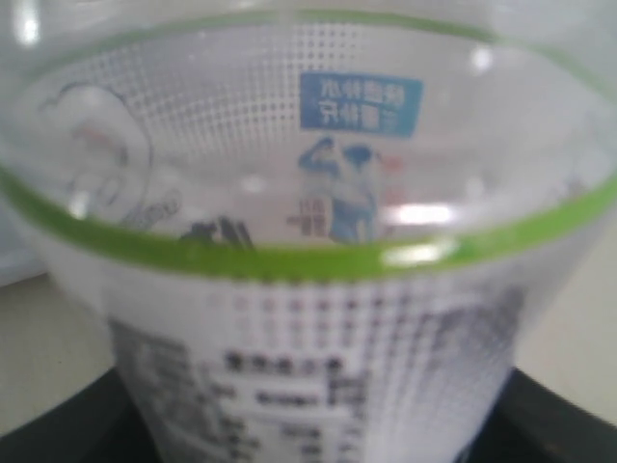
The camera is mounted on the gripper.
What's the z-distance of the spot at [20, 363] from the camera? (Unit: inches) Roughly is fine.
7 inches
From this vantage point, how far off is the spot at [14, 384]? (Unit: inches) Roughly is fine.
6 inches
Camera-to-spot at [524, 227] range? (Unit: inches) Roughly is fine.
11 inches
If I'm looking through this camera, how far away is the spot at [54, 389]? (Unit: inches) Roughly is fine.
7 inches
